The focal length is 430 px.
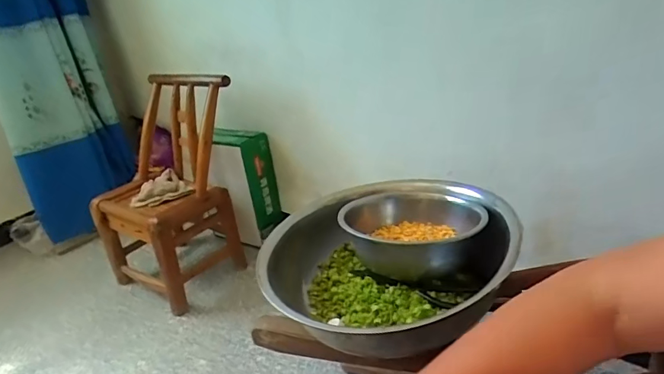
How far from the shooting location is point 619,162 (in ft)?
2.575

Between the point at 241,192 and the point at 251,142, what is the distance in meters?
0.187

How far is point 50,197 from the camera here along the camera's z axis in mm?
1584

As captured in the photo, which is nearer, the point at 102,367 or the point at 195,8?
the point at 102,367

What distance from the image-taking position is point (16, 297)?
4.677ft

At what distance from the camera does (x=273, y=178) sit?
57.74 inches

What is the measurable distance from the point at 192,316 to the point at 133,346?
0.170 meters

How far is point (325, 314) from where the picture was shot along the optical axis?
0.642 meters

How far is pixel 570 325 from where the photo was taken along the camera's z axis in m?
0.314

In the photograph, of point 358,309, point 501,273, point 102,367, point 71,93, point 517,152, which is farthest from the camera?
point 71,93

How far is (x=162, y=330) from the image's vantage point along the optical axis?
1.218 meters

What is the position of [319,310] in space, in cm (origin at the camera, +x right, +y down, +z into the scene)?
(-2.0, 18.8, 65.9)

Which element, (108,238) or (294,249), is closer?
(294,249)

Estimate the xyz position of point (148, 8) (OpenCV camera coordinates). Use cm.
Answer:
(-63.8, -61.9, 149.7)

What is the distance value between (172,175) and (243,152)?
0.241m

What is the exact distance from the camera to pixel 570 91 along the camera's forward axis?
0.636m

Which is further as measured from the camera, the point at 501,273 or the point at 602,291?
the point at 501,273

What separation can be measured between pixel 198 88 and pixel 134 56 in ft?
2.232

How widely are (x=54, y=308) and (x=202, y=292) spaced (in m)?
0.463

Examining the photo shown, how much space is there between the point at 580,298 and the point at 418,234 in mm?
407

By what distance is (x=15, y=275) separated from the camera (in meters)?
1.523

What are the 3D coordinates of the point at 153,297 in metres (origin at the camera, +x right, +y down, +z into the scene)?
(-0.562, 0.346, 1.354)

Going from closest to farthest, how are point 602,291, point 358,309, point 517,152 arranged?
point 602,291 → point 358,309 → point 517,152
